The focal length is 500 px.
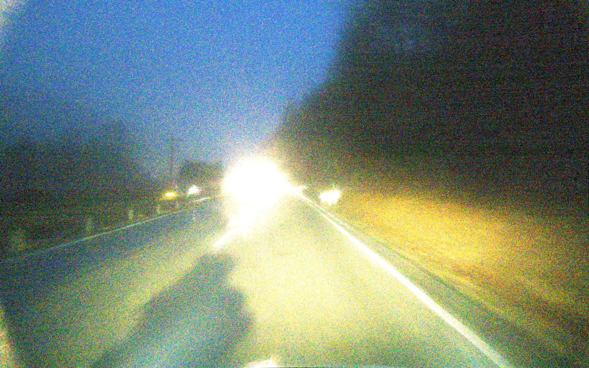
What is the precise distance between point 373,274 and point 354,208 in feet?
52.3

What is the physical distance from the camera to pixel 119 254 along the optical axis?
1032 cm

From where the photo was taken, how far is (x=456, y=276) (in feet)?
25.1

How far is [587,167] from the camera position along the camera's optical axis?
382 inches

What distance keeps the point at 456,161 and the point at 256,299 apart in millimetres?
14999

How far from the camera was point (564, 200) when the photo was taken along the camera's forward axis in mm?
8847

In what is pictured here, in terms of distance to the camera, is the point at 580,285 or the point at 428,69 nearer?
the point at 580,285

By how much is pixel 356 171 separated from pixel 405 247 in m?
32.0

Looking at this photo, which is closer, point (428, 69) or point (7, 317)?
point (7, 317)

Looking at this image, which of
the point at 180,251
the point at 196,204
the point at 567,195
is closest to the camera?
the point at 567,195

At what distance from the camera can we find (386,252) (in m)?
10.9

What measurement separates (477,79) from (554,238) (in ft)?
32.2

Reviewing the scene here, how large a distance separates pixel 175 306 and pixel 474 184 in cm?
1017

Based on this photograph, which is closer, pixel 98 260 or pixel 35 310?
pixel 35 310

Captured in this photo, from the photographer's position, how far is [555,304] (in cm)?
584

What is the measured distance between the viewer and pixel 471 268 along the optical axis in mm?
8285

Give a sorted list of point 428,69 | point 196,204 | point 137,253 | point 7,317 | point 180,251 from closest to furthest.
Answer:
point 7,317 < point 137,253 < point 180,251 < point 428,69 < point 196,204

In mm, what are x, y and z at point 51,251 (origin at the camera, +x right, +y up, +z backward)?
(-5580, -1518, -11162)

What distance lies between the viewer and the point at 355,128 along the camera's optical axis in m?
45.8

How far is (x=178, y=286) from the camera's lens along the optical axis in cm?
720

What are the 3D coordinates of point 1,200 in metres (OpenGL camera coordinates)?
(-22.22, -1.40, -36.94)

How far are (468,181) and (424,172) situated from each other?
676 centimetres

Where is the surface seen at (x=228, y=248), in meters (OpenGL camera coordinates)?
(-1.61, -1.47, -11.30)
